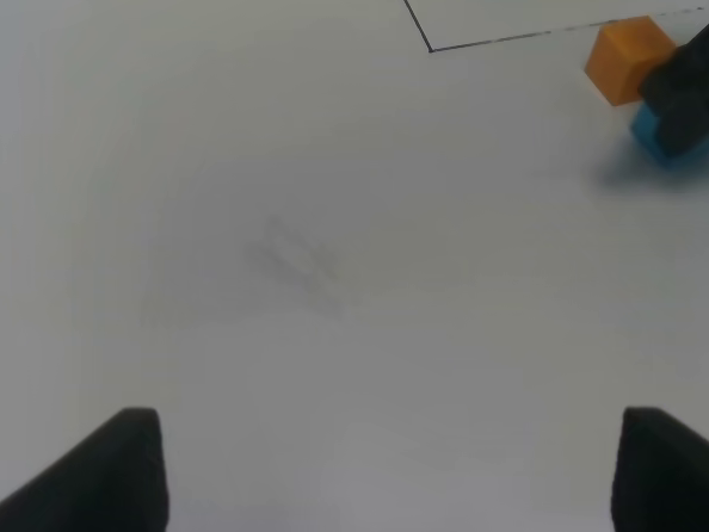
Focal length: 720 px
The side of the gripper that the orange cube is on is the right.
Measured from the camera, the orange cube is 48 centimetres away.
